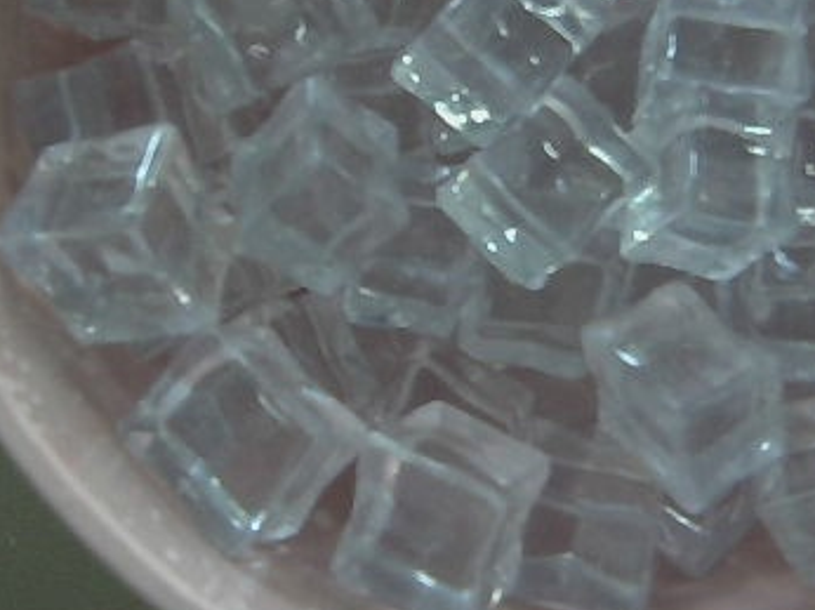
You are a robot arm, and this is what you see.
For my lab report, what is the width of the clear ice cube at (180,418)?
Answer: 1.1 in
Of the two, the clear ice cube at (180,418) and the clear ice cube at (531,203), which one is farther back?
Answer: the clear ice cube at (531,203)
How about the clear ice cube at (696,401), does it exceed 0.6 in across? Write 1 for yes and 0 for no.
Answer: 1
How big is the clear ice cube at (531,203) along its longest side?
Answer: 1.2 in
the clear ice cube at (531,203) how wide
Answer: 0.9 in
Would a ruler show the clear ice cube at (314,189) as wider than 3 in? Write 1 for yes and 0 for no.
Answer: 0
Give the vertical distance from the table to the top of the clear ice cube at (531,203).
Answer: 2.4 in
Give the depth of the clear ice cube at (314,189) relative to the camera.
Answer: 6.7 in
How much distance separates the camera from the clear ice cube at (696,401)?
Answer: 6.6 in
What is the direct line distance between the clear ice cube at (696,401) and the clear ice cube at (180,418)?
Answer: 3.0 in
